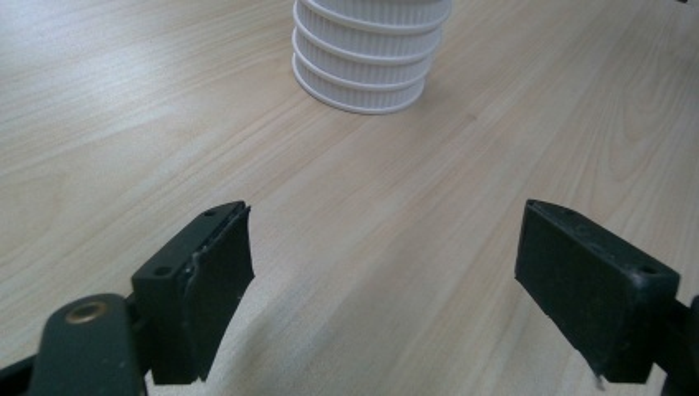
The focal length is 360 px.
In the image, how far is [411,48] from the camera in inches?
6.62

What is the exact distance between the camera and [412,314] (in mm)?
131

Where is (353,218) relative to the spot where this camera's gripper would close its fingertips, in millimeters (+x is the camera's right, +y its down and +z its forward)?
(-8, 1, 38)

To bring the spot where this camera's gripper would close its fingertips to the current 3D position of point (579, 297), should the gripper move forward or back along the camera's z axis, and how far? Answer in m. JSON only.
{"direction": "back", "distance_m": 0.042}

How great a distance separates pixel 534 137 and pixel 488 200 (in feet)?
0.206

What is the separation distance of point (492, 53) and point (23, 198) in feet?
0.896

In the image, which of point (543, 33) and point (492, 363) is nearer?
point (492, 363)

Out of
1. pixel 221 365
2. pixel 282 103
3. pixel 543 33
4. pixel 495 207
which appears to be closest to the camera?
pixel 221 365

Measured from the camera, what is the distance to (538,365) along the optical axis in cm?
12.6

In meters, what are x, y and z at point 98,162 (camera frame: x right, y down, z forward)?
(-0.106, -0.015, 0.150)

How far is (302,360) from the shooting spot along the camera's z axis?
0.381ft

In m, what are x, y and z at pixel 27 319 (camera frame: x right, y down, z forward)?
(-0.101, 0.038, 0.112)

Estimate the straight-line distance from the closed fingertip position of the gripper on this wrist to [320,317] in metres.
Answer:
0.041

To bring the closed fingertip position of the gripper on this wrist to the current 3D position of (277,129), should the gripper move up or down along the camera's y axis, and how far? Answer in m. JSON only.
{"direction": "up", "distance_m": 0.041}

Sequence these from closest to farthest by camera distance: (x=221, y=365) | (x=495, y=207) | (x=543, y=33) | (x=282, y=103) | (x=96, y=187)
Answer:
(x=221, y=365), (x=96, y=187), (x=495, y=207), (x=282, y=103), (x=543, y=33)

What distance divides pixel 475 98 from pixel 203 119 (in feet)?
0.510

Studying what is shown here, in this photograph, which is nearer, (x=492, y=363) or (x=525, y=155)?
(x=492, y=363)

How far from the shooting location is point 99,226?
13.3cm

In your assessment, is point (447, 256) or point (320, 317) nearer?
point (320, 317)

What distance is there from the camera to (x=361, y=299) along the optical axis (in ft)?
0.430

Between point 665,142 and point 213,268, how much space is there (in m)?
0.270

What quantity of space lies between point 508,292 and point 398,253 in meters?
0.046

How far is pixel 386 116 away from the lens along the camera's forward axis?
195mm

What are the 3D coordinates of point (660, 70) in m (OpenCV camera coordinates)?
(0.241, -0.099, 0.276)

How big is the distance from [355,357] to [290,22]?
21.2cm

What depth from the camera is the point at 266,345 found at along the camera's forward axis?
117mm

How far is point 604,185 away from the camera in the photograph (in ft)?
0.614
